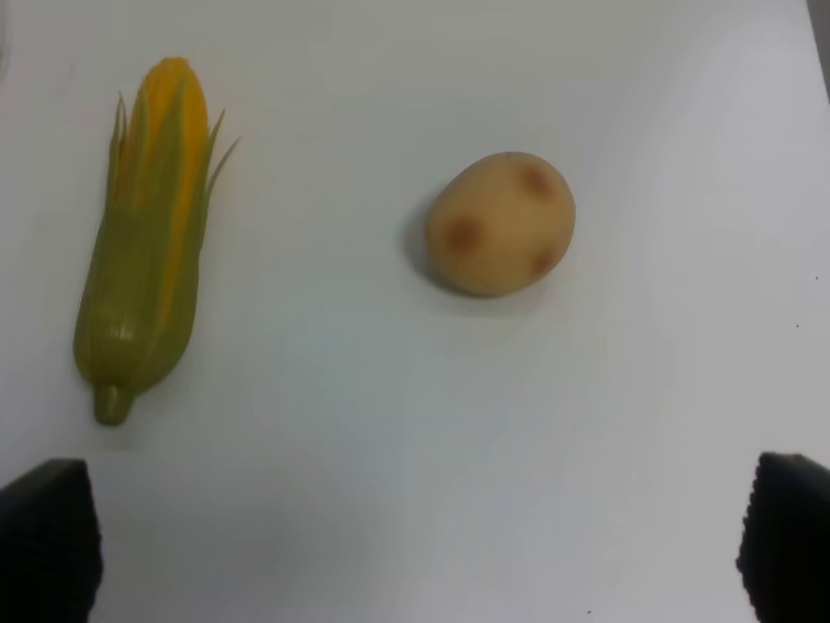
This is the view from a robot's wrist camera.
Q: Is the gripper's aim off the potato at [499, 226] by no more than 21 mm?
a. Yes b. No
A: b. No
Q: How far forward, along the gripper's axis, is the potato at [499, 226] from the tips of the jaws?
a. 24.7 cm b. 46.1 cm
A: a. 24.7 cm
